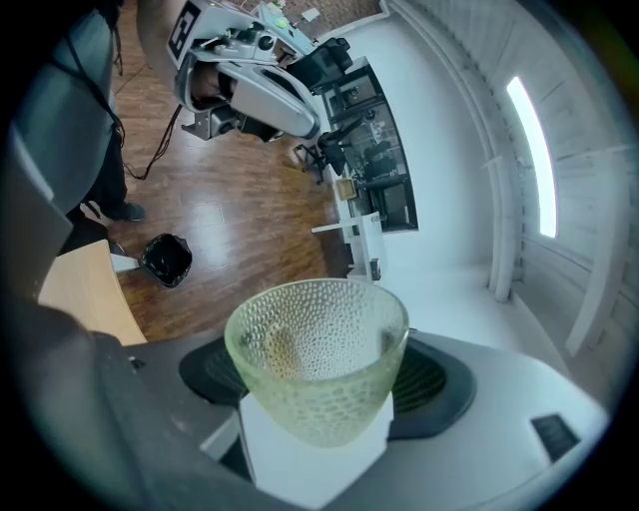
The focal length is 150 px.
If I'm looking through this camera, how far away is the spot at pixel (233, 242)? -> That's 1.10 m.
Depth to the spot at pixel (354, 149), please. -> About 2.33 m from the camera.
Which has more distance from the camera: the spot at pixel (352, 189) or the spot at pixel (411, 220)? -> The more distant is the spot at pixel (352, 189).
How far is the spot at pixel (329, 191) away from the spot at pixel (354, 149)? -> About 0.92 m apart.
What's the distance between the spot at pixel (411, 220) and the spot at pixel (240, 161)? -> Estimated: 2.38 m.
